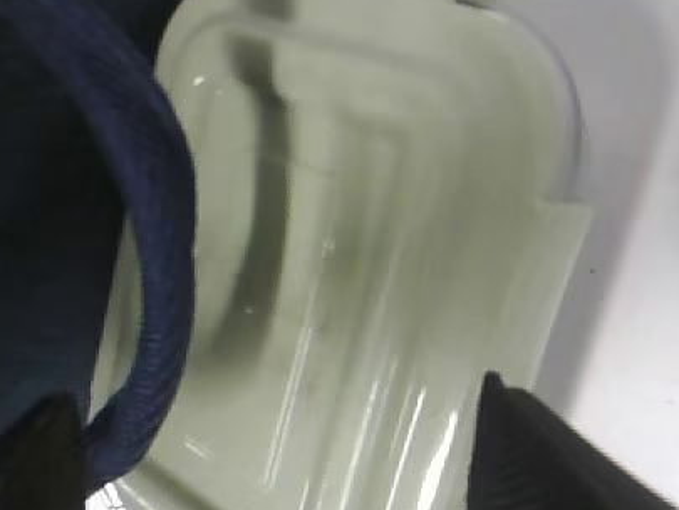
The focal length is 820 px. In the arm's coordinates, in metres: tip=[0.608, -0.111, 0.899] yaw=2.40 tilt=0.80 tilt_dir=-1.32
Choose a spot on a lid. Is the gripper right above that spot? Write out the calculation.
Lid: pixel (366, 333)
Spot straight below the gripper: (439, 396)
Offset right in the picture ≈ -0.016 m
Offset up in the picture ≈ 0.011 m
Picture right, in the arm's axes = (cos(yaw), sin(yaw)) = (cos(2.40), sin(2.40)) = (-0.737, 0.675)
Picture up, in the arm's axes = (-sin(yaw), cos(yaw)) = (-0.675, -0.737)
Move = offset right × picture right + offset up × picture up = -0.016 × (-0.737, 0.675) + 0.011 × (-0.675, -0.737) = (0.004, -0.019) m
Goal = tip + move = (0.608, -0.111) + (0.004, -0.019) = (0.612, -0.130) m
Length of the move = √(0.004² + (-0.019)²) = 0.019 m
Lined up (within 0.02 m)? 0.019 < 0.02, so yes
